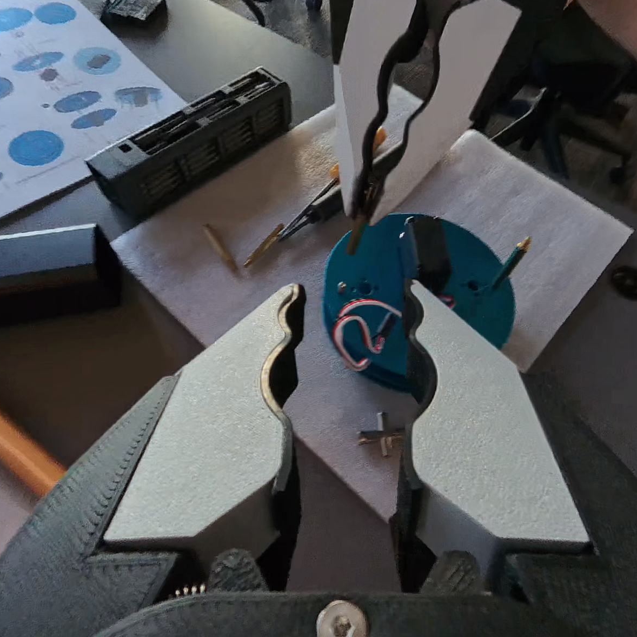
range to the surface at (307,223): 13.2 in
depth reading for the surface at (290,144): 15.2 in
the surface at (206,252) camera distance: 13.0 in
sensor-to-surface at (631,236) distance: 13.6 in
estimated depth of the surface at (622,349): 11.6 in
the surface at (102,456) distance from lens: 3.1 in
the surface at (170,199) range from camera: 13.9 in
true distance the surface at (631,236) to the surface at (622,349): 4.5 in
